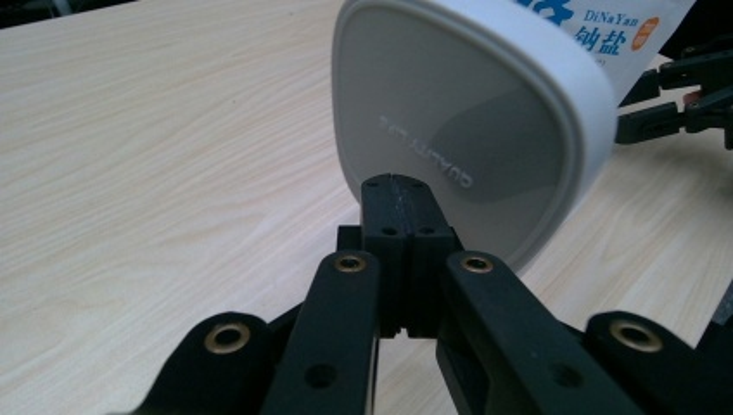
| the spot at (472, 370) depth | 7.2 cm |
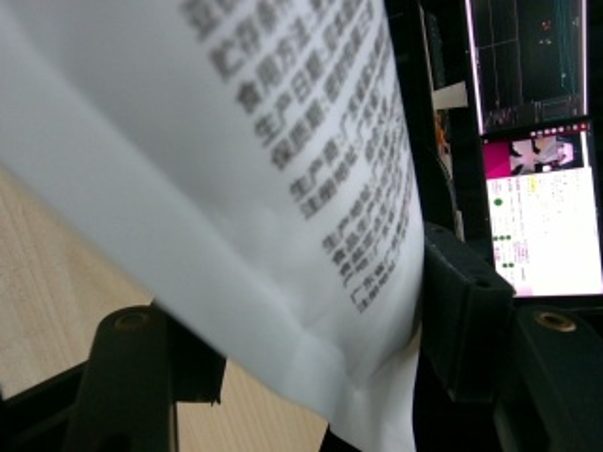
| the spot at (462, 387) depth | 8.1 cm |
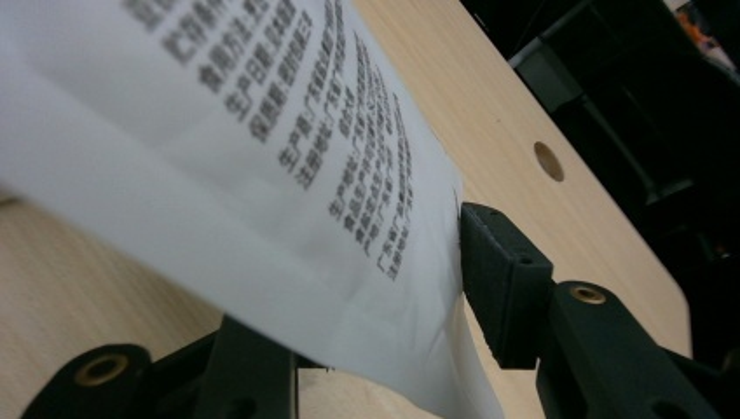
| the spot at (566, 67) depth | 140.1 cm |
